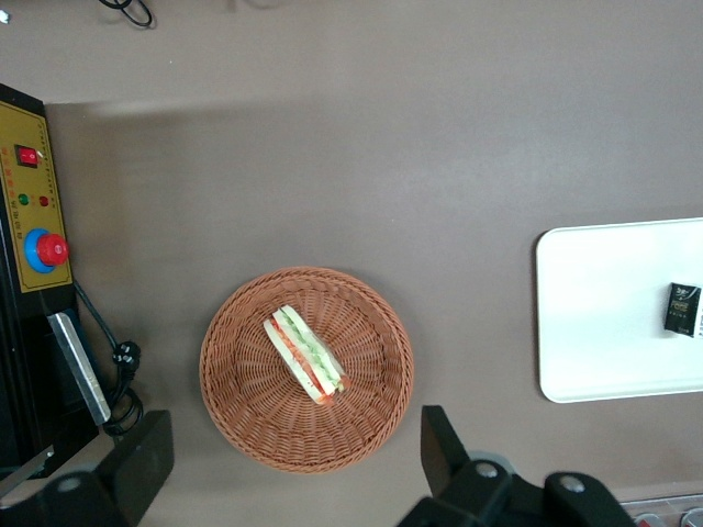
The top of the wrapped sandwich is 13 cm above the work surface.
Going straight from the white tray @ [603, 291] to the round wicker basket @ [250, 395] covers 55 cm.
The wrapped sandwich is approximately 5 cm in width.
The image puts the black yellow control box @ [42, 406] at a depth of 51 cm.
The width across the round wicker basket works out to 29 cm.
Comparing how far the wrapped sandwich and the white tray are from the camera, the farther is the white tray.
